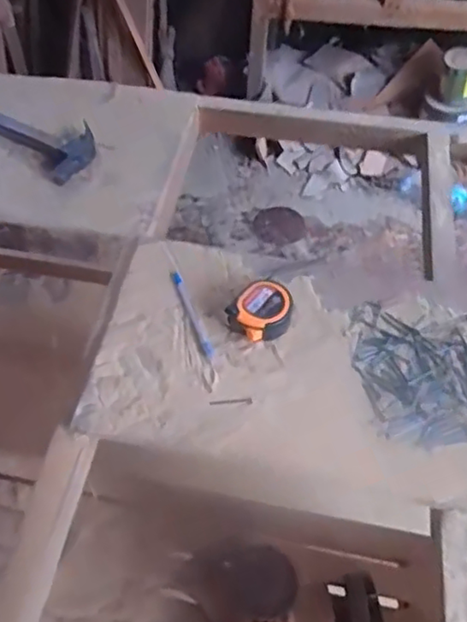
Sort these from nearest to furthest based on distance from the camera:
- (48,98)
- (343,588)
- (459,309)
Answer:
(459,309) → (343,588) → (48,98)

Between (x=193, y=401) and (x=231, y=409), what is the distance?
1.79 inches

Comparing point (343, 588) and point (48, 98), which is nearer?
point (343, 588)

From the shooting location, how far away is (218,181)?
6.687 feet

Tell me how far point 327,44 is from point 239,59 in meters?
0.375

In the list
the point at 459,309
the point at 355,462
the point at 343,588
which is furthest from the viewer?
the point at 343,588

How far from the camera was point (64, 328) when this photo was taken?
1.818 m

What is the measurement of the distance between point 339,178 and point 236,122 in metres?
1.095

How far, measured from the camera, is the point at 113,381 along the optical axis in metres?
0.732

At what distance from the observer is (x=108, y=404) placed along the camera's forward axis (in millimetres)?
713

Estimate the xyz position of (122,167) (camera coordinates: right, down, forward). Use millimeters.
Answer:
(-174, -224, 944)

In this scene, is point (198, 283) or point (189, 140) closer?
point (198, 283)

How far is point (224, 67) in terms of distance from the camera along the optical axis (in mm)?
2419

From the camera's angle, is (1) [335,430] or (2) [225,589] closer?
(1) [335,430]

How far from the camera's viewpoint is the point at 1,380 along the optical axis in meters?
1.827

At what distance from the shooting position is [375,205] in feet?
6.736

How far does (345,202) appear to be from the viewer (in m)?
2.061

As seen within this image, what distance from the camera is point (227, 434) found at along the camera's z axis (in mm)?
699

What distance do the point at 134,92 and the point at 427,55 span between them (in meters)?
1.389

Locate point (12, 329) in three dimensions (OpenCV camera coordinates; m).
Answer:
(-0.675, 0.055, 1.817)

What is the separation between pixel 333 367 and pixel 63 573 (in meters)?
0.571

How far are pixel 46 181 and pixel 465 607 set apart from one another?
792 millimetres

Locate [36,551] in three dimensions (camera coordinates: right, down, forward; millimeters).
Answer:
(-222, 270, 673)
